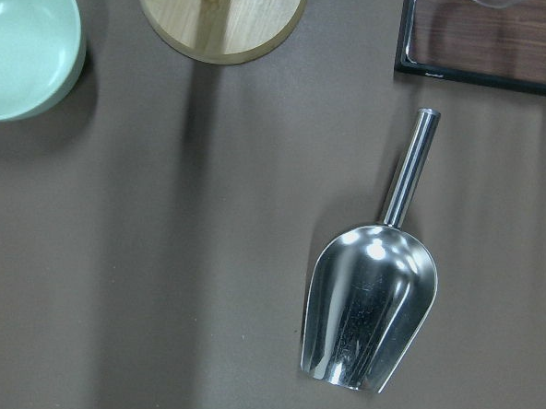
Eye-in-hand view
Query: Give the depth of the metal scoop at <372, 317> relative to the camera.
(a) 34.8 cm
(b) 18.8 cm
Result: a
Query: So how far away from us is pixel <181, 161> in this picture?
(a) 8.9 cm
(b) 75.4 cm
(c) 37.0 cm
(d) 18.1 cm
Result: c
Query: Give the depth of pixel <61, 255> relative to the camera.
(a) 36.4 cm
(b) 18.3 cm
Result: a
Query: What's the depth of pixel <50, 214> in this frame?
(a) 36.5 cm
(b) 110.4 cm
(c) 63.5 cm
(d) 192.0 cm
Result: a
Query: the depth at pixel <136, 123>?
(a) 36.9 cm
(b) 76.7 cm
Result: a
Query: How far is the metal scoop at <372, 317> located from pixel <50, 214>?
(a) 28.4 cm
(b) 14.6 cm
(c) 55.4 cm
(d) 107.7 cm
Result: a
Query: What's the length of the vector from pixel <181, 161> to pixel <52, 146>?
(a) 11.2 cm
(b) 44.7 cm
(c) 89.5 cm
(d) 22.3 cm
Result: a
